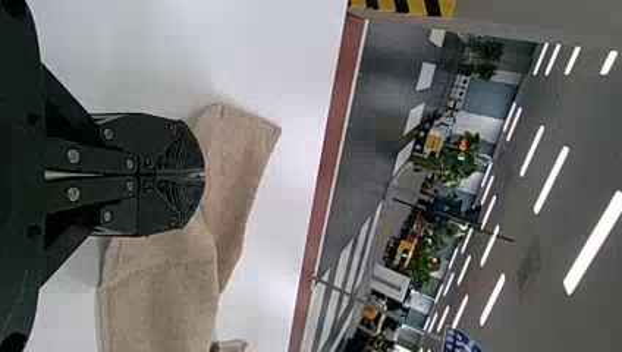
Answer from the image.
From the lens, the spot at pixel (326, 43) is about 544 mm away.
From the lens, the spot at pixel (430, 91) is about 8476 mm away.
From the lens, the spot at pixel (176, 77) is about 311 mm away.
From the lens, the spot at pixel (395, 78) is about 4537 mm away.
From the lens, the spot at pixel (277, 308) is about 740 mm away.
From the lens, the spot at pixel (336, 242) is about 4420 mm away.
